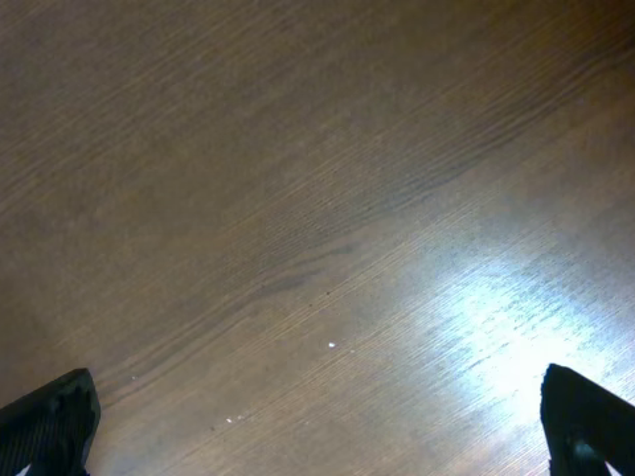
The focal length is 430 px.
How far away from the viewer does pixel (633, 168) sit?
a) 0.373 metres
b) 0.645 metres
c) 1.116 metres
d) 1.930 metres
a
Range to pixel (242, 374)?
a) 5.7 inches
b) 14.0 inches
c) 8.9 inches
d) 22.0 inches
b
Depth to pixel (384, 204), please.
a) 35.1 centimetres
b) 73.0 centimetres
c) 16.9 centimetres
a
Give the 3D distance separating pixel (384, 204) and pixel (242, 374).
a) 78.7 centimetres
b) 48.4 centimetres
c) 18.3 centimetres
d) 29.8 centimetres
c
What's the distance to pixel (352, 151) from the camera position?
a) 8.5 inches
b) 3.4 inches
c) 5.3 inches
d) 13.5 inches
d
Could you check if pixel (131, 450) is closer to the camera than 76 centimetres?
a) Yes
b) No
a
